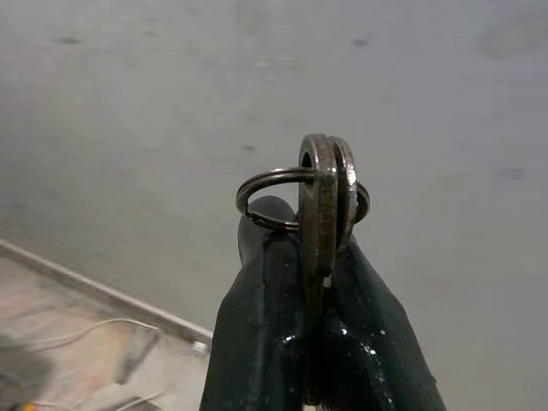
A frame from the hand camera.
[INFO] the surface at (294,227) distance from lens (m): 0.080
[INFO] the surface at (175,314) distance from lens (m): 0.899
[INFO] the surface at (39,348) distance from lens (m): 0.904
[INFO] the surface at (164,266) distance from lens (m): 0.827
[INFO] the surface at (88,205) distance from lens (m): 0.844
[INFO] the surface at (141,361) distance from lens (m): 0.880
